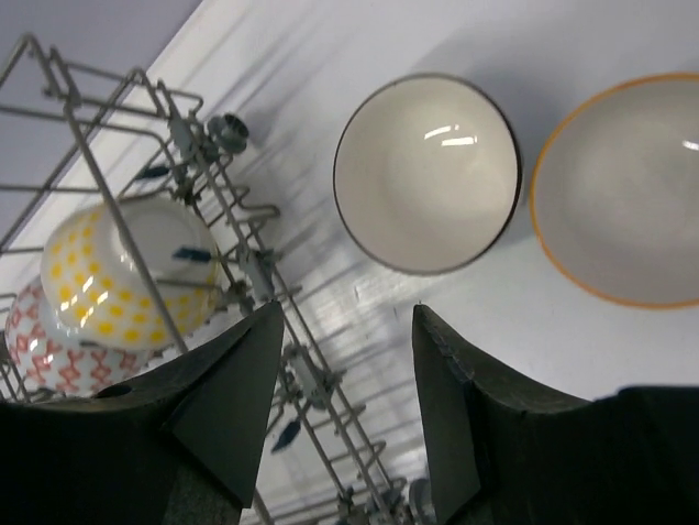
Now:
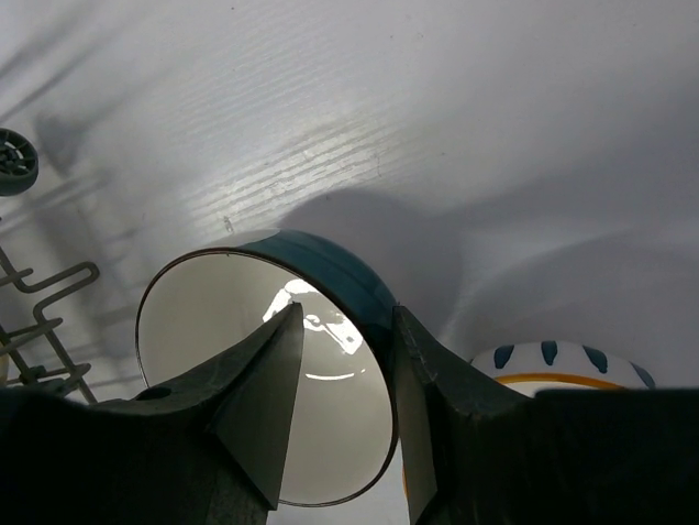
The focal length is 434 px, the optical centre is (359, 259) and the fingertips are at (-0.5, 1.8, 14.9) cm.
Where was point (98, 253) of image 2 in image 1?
[280, 197]
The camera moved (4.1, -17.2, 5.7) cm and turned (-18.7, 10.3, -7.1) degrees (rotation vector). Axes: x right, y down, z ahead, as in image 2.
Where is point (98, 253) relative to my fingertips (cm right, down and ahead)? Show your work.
Same point in image 1: (280, 197)
Lens distortion: small
Without the rotation = (280, 197) rotated by (18.7, -10.3, 7.1) degrees = (200, 15)
Parallax in y = 15 - 253 = -238 px
Pixels from centre = 15 - 259 = -244 px
Depth = (focal length × move down - pixels from centre × move ahead) / parallax = (434 × (-17.2) - (-244) × 5.7) / (-238) = (-7464.8 - (-1390.8)) / (-238) = -6074 / (-238) = 25.5 cm
Right of the camera ≈ -15.6 cm
Down from the camera ≈ -0.3 cm
From the fingertips = (right, down, depth) - fingertips = (-15.6, -0.3, 25.5) - (-0.5, 1.8, 14.9) = (-15.1, -2.1, 10.6) cm
Between the fingers? no
